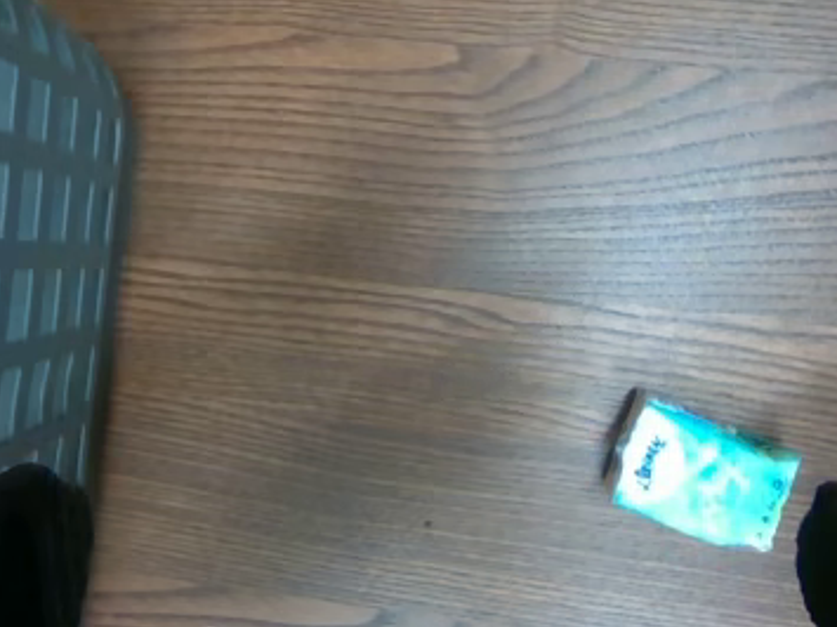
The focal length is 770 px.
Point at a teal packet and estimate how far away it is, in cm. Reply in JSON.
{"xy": [703, 477], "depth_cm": 34.3}
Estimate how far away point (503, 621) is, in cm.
37.6
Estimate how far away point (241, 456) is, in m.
0.39
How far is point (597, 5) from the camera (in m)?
0.38
